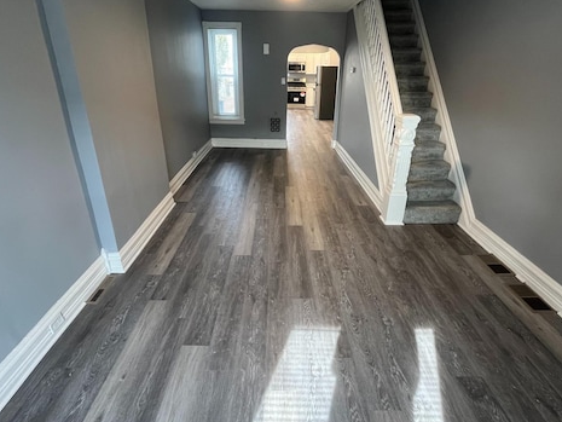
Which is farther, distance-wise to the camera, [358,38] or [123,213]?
[358,38]

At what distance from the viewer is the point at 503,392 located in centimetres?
164

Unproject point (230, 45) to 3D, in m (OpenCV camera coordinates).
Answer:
(-0.87, -2.83, 5.40)

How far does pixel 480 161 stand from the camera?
3.00m

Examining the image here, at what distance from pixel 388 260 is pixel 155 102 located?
2539 millimetres

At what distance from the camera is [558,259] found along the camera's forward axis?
2.18 m

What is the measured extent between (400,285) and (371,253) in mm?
458

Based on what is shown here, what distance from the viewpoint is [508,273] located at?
253 cm

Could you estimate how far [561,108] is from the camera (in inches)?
83.0

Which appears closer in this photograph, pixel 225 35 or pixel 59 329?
pixel 59 329

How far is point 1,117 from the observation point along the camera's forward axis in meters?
1.45

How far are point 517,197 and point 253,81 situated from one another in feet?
14.5

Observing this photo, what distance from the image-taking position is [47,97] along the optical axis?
68.9 inches

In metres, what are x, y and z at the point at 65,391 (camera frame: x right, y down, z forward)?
(-1.04, 0.87, 1.60)

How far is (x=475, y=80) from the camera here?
3.00 meters

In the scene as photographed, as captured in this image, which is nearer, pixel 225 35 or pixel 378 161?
pixel 378 161

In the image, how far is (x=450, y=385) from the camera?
1676 mm

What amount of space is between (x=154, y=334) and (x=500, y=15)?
139 inches

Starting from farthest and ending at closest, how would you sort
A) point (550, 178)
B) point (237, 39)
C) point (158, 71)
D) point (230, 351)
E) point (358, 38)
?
point (237, 39)
point (358, 38)
point (158, 71)
point (550, 178)
point (230, 351)

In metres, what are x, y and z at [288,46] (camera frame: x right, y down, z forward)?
(0.12, -2.78, 5.36)

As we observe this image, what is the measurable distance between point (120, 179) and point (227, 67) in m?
3.91

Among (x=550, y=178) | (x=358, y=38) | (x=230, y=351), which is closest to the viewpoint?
(x=230, y=351)

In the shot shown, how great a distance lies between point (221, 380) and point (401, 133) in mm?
2447
